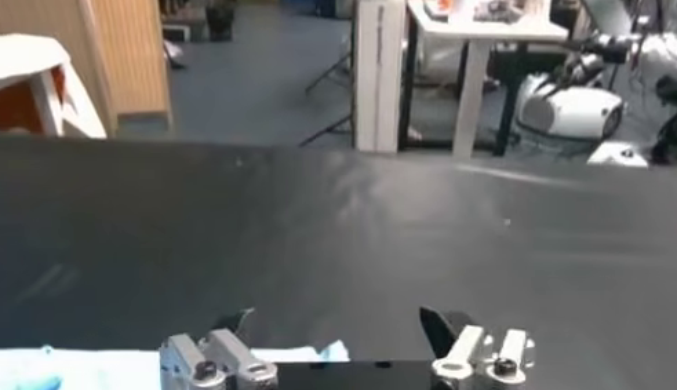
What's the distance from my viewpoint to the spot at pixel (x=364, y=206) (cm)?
~44 cm
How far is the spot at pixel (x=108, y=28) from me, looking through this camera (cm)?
~219 cm
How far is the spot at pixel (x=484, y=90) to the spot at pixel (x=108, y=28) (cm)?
~245 cm
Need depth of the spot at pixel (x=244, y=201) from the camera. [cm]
~44 cm
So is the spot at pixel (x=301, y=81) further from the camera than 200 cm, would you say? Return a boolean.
true
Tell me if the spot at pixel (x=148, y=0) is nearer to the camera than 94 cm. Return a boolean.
false
